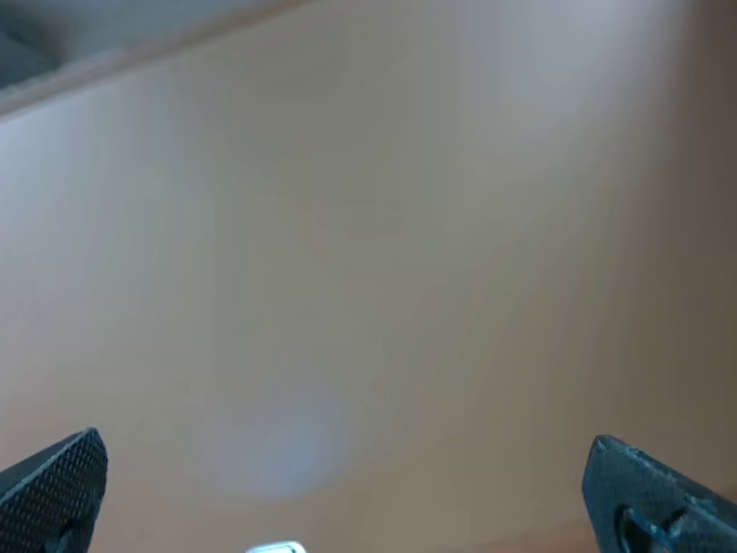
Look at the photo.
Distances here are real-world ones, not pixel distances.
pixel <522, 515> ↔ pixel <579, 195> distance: 404 millimetres
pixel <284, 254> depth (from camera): 658 millimetres
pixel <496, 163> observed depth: 627 millimetres
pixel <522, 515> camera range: 633 millimetres
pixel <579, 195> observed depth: 618 millimetres
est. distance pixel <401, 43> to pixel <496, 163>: 196 millimetres
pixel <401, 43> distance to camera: 635 millimetres
